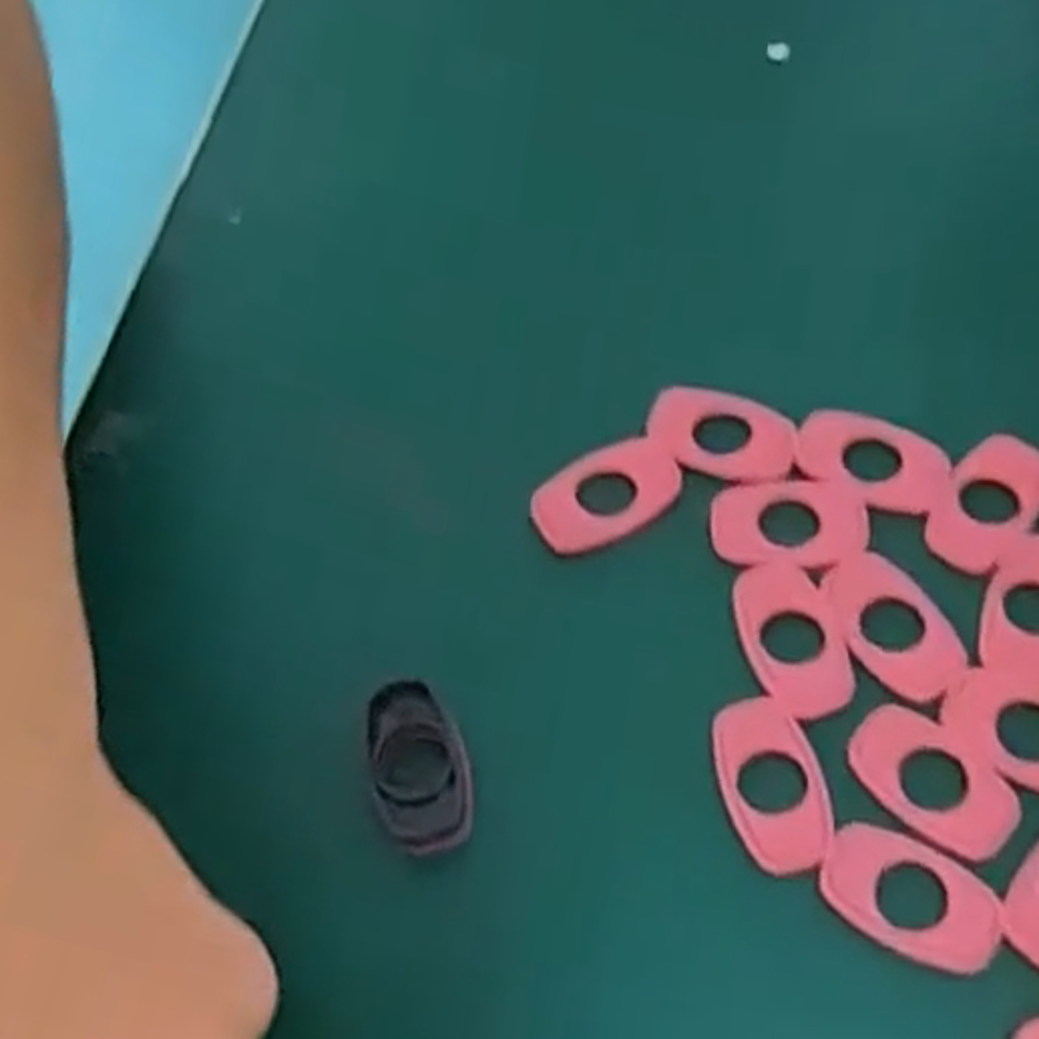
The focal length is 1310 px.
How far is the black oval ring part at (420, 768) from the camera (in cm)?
25.3
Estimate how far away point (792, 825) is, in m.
0.25
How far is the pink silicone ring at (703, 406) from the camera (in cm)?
28.8
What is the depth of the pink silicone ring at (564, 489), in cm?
28.1
